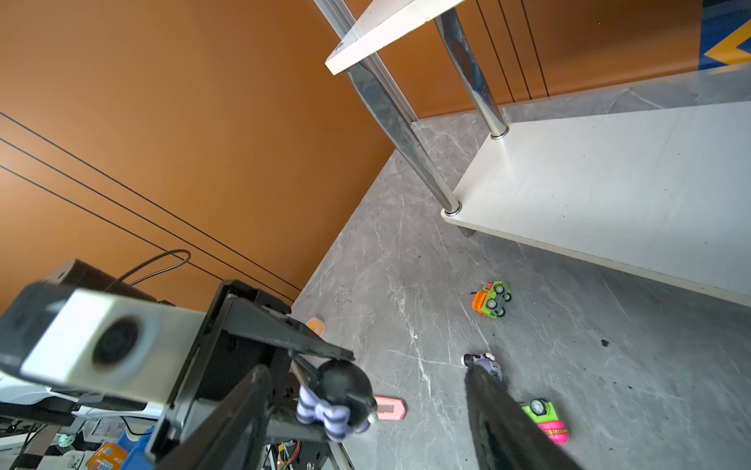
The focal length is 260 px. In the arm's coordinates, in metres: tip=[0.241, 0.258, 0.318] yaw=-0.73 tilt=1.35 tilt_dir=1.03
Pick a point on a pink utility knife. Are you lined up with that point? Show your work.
Pink utility knife: pixel (392, 408)
Where the gripper would land if it went straight down: (560, 469)
Gap right in the image ≈ -0.189 m
Gap up in the image ≈ 0.078 m
Image right, in the arm's axes = (cos(yaw), sin(yaw)) = (cos(-0.73), sin(-0.73)) = (0.745, -0.667)
Image up, in the arm's axes = (-sin(yaw), cos(yaw)) = (0.667, 0.745)
Move = gap right × image right + gap up × image up = -0.189 × (0.745, -0.667) + 0.078 × (0.667, 0.745) = (-0.089, 0.184) m
New position = tip + move = (0.241, 0.258) + (-0.089, 0.184) = (0.152, 0.442) m
Distance to move = √((-0.089)² + 0.184²) = 0.204 m
Lined up (within 0.02 m)? 0.204 ≥ 0.02, so no
